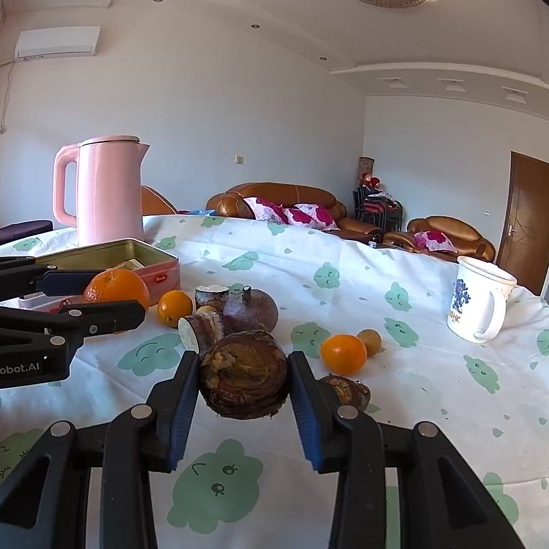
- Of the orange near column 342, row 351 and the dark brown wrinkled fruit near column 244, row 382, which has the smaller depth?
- The dark brown wrinkled fruit.
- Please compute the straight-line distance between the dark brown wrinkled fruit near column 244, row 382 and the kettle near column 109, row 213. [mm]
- 453 millimetres.
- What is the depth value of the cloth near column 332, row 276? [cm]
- 43.5 centimetres.
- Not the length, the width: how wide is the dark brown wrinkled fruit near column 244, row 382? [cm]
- 3.4 centimetres.
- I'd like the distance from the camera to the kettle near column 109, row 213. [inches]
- 17.6 inches.
